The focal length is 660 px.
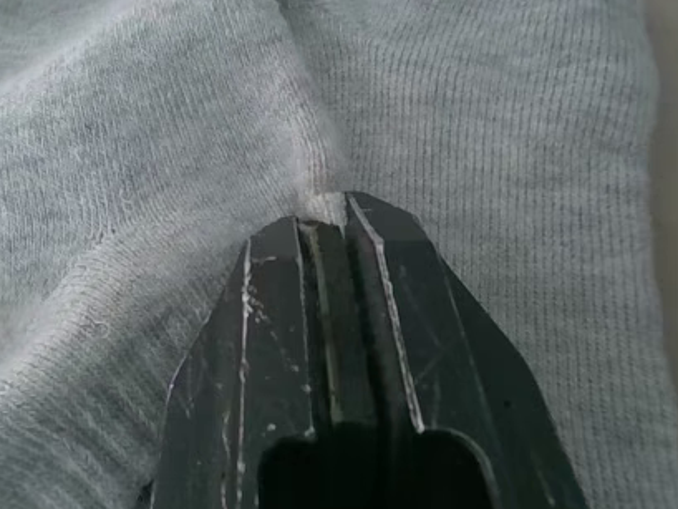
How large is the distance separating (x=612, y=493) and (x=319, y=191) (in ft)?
0.179

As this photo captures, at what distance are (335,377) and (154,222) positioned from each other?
0.150 feet

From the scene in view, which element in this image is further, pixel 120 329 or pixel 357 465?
pixel 120 329

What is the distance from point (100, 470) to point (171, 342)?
1.8 centimetres

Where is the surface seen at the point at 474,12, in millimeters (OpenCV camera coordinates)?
(26, -46, 124)

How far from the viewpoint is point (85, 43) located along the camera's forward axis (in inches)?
4.41

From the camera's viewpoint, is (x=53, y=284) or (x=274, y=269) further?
(x=53, y=284)

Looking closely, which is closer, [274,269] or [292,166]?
[274,269]

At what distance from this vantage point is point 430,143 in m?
0.111

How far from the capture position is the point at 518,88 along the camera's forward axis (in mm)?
115

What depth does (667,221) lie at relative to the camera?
0.103 metres

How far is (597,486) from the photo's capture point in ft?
0.297

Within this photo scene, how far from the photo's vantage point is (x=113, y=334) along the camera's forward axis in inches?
3.39

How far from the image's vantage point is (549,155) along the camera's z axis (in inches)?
4.30

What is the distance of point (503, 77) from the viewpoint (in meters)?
0.117

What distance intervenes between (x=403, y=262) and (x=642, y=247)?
0.047 meters

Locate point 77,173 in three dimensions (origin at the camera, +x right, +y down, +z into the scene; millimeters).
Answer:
(-42, -13, 102)

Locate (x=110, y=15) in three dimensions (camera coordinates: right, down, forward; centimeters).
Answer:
(-4.3, -4.5, 11.6)

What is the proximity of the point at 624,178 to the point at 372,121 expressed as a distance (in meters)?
0.040

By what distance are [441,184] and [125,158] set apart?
0.052m

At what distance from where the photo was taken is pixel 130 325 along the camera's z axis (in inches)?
3.44
